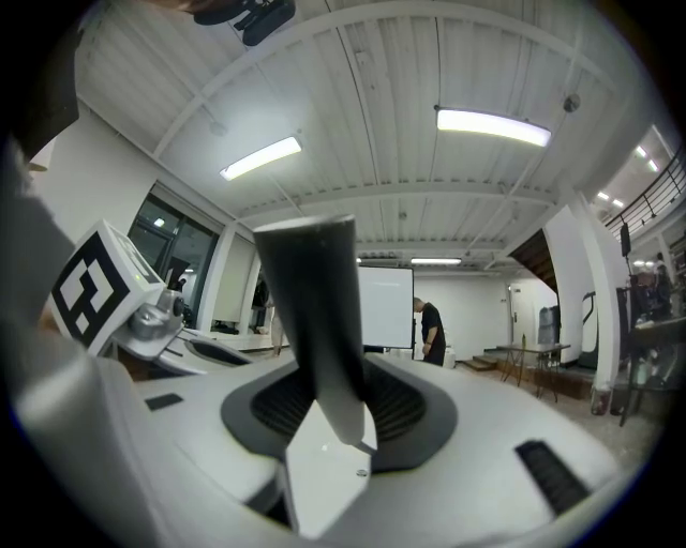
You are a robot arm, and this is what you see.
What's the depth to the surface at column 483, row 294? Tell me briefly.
3.91 m from the camera.

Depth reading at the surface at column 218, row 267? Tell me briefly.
About 2.77 m from the camera.

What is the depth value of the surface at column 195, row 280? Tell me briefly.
About 2.66 m.

